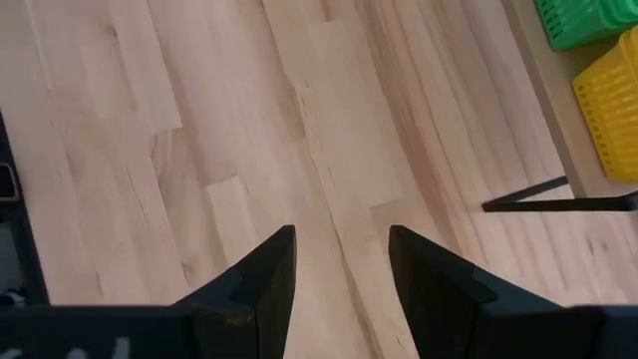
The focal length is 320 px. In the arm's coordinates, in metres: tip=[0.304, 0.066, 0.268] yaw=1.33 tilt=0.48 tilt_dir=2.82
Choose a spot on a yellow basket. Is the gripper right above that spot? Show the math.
Yellow basket: pixel (605, 85)
Going straight down, the gripper lands at: (315, 225)
Offset right in the image ≈ 0.203 m
Offset up in the image ≈ 0.102 m
Image right, in the arm's axes = (cos(yaw), sin(yaw)) = (cos(1.33), sin(1.33)) = (0.238, 0.971)
Image up, in the arm's axes = (-sin(yaw), cos(yaw)) = (-0.971, 0.238)
Move = offset right × image right + offset up × image up = 0.203 × (0.238, 0.971) + 0.102 × (-0.971, 0.238) = (-0.051, 0.221) m
New position = tip + move = (0.304, 0.066) + (-0.051, 0.221) = (0.253, 0.287) m
Distance to move = √((-0.051)² + 0.221²) = 0.227 m
Lined up (within 0.02 m)? 0.227 ≥ 0.02, so no
